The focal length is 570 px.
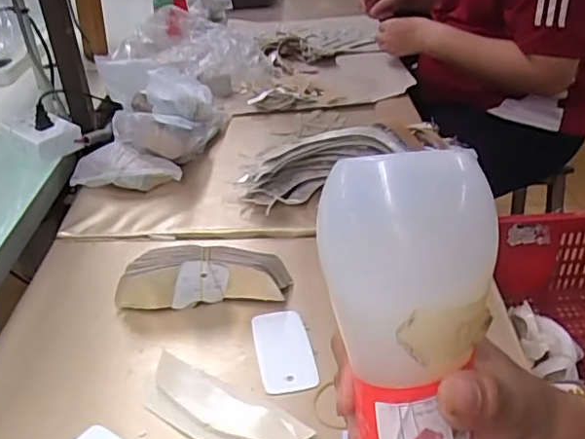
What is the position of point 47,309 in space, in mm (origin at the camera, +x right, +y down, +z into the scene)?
(-264, 96, 613)

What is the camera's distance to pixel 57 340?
580 mm

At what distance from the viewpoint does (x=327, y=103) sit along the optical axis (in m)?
1.016

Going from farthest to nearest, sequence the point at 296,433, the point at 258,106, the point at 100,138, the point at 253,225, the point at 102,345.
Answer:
the point at 258,106 → the point at 100,138 → the point at 253,225 → the point at 102,345 → the point at 296,433

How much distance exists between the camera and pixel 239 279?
60.4 cm

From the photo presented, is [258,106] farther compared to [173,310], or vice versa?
[258,106]

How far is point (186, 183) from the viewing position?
82.4 centimetres

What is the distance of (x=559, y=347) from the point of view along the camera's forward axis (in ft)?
3.105

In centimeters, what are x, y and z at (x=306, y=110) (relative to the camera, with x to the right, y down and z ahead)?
(2.3, -19.1, 100.0)

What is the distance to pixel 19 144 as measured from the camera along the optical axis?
32.27 inches

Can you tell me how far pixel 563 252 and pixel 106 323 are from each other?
0.832m

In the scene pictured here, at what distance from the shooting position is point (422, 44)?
43.40 inches

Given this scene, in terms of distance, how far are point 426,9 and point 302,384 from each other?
1165 mm

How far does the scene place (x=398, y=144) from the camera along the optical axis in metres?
0.789

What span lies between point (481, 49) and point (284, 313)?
686mm

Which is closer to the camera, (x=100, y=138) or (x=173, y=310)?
(x=173, y=310)

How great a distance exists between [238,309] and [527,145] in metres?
0.767

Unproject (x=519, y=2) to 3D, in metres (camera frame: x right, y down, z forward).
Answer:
(0.396, -0.380, 1.000)

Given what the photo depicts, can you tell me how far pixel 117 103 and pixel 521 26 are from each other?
700 mm

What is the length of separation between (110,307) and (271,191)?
0.857 ft

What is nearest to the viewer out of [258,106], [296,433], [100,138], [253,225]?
[296,433]

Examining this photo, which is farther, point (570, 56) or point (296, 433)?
point (570, 56)

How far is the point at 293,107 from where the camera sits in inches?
39.82
